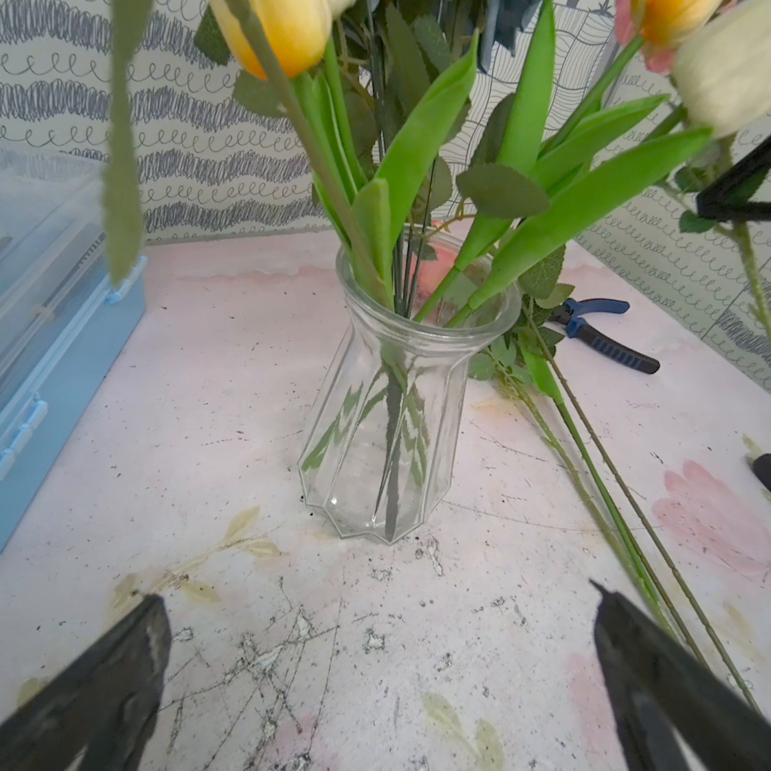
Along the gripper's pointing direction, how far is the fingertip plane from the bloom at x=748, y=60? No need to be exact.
10 cm
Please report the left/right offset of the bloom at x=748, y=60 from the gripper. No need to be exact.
11 cm to the right
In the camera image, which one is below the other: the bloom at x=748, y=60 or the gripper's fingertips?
the gripper's fingertips
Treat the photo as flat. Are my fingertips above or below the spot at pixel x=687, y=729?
above
